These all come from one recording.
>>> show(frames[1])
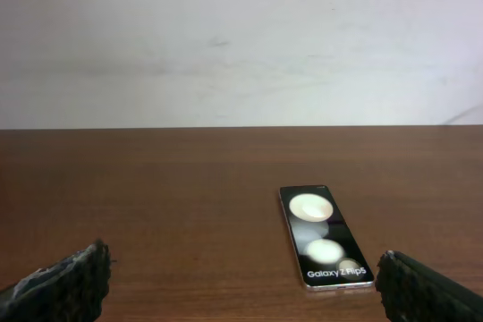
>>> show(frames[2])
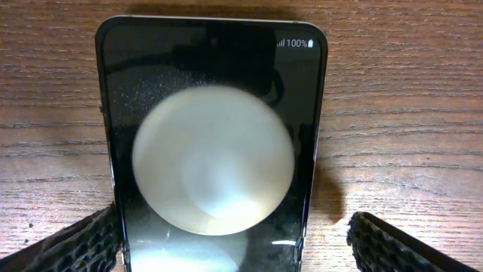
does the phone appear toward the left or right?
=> left
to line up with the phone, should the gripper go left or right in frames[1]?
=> right
